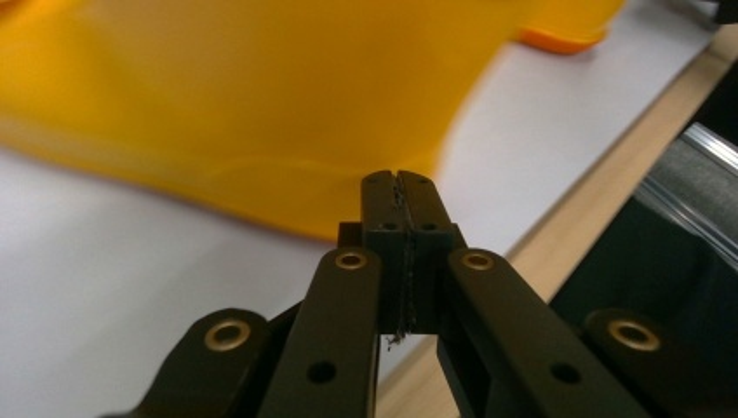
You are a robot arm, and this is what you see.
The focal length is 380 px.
how far point [13, 204] from point [82, 323]
Measure in cm. 5.6 centimeters.
how far point [183, 260] from point [18, 343]
Measure in cm. 5.3 centimeters.
how far point [258, 342] from point [174, 256]
Measure in cm. 9.9 centimeters.
what is distance of point [456, 340] to the camera
Measure in cm. 7.9 centimeters.
Camera distance of point [18, 343], in cm? 11.9 centimeters.
what depth is point [183, 260] at
Measure in cm. 14.0 centimeters.
